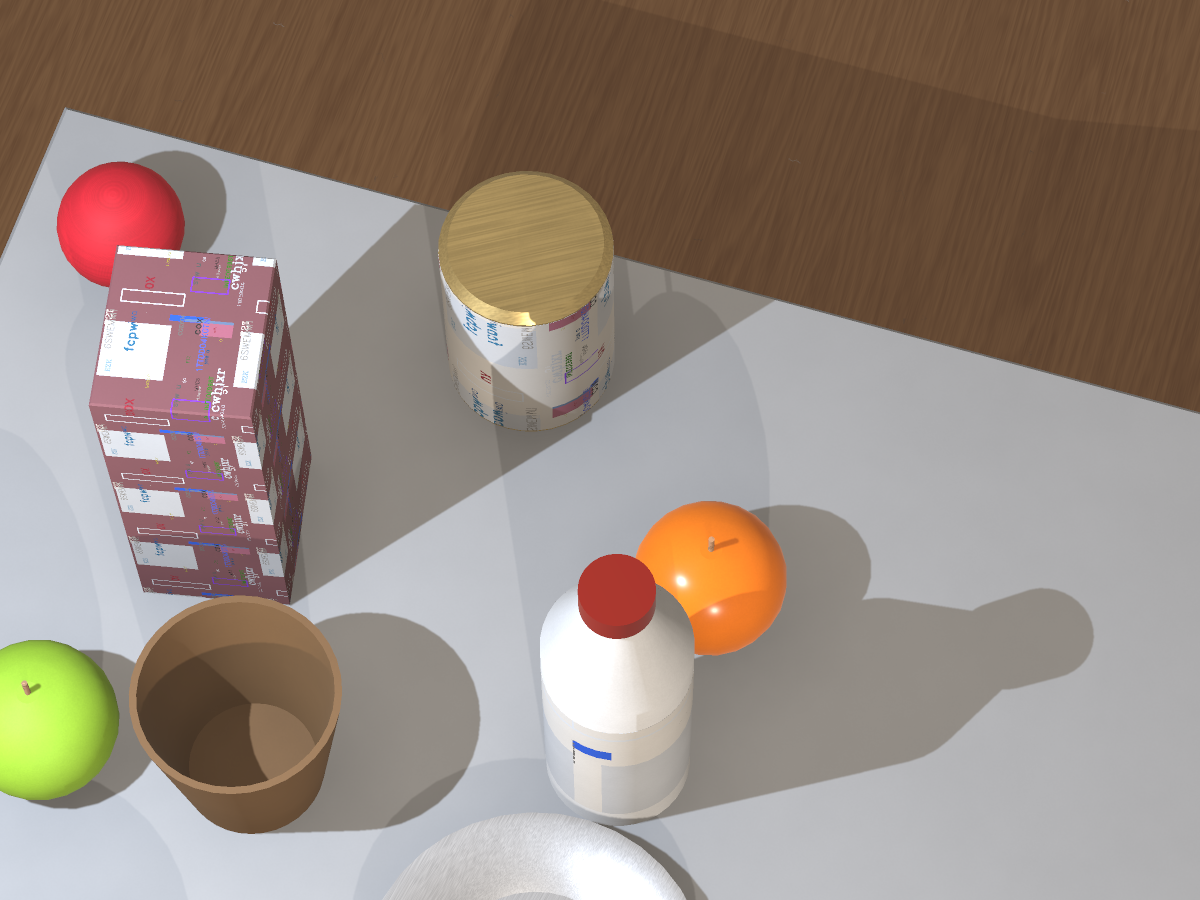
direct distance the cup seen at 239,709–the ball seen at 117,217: 0.23 metres
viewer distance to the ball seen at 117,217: 1.65 metres
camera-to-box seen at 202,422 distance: 1.47 metres
